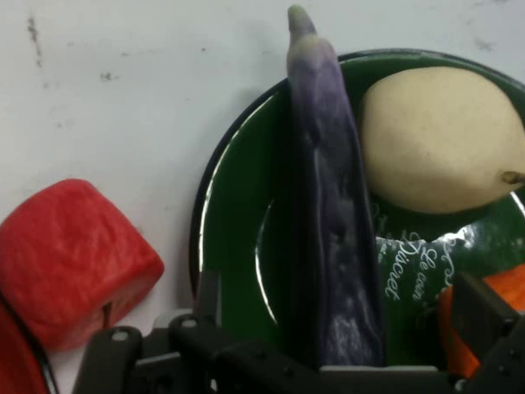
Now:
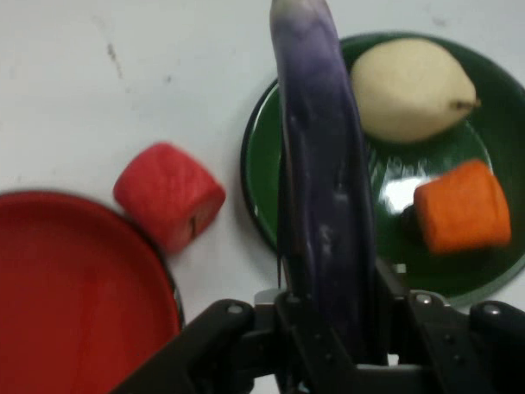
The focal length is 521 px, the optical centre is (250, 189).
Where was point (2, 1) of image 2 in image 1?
out of view
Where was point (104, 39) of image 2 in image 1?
[25, 10]
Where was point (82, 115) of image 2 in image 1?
out of view
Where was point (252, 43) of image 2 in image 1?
[229, 42]
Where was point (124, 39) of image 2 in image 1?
[54, 13]
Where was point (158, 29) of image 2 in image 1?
[102, 6]
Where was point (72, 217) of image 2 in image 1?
out of view
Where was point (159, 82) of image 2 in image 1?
[93, 80]
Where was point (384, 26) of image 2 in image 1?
[409, 41]
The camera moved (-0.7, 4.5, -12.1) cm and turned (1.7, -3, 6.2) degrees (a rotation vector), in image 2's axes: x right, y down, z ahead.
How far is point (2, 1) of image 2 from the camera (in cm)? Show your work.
Match in image 1: out of view, so can't triangulate
Depth: about 49.9 cm
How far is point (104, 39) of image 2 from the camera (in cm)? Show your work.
Match in image 1: (25, 10)
Lens distortion: small
With the camera's turn undone = (25, 10) rotated by (-1.7, 3, -6.2) degrees = (42, 54)
Parallax in x = 42 - 104 = -62 px
Pixels from centre = 42 - 250 = -208 px
Depth = (focal length * move right - pixels from centre * move ahead) / parallax = (521 * (-0.7) - (-208) * (-12.1)) / (-62) = (-364.7 - 2516.8) / (-62) = -2881.5 / (-62) = 46.5 cm
